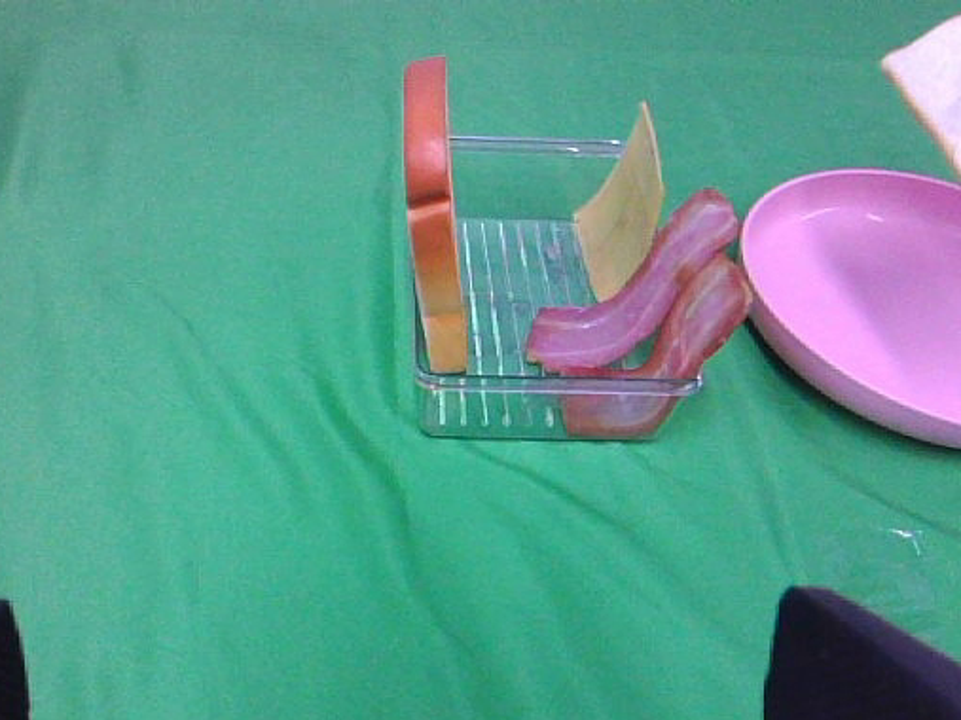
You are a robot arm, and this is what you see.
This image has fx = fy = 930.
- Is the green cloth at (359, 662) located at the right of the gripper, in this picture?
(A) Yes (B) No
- B
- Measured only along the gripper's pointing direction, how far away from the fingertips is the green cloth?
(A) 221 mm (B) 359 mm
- A
